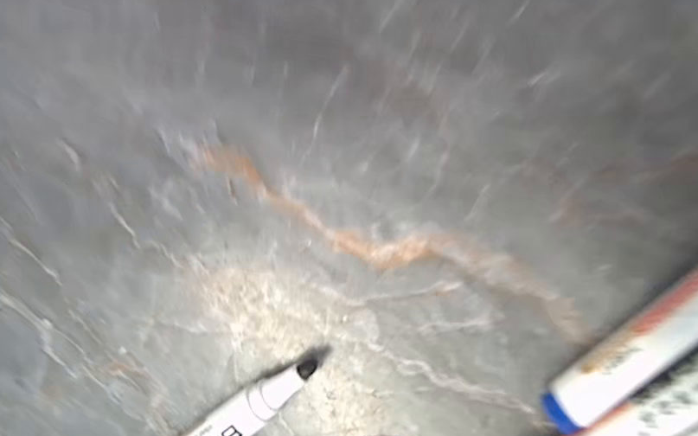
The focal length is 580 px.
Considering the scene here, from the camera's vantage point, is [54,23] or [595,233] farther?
[54,23]

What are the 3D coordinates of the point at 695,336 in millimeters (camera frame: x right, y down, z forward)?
(94, 30, 153)

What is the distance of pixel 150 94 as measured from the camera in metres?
0.206

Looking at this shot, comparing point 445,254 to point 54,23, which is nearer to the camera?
point 445,254

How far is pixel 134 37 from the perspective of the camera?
205mm

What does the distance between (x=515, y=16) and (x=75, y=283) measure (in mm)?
179

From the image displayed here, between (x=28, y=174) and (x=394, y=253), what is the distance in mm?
143

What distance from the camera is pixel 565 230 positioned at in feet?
0.561

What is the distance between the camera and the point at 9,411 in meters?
0.241

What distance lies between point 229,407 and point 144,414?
0.044 metres

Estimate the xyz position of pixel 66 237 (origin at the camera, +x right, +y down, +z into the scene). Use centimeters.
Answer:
(-10.5, 0.6, 22.3)

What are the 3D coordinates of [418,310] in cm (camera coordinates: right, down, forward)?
(2.3, 2.7, 18.7)

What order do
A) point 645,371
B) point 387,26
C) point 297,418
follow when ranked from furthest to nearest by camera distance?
point 297,418, point 387,26, point 645,371

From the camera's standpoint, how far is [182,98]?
20.3cm

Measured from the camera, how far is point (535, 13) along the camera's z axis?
0.546ft

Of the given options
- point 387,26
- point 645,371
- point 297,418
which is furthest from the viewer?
point 297,418

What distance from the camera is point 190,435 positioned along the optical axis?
203 millimetres

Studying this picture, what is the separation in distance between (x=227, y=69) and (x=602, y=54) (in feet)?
0.389

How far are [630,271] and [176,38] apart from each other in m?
0.162

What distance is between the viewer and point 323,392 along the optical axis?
7.88 inches

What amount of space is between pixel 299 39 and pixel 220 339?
101 millimetres

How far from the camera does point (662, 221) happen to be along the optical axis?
0.163 meters
